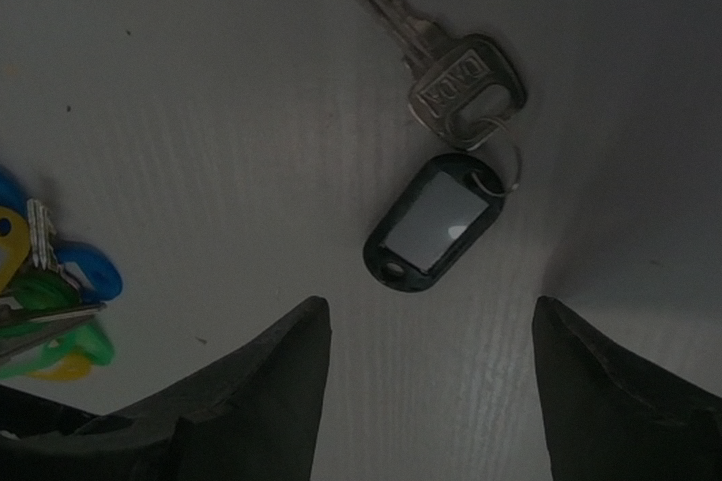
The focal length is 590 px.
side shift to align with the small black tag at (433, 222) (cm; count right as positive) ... 0.1
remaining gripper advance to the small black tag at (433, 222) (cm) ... 1.4
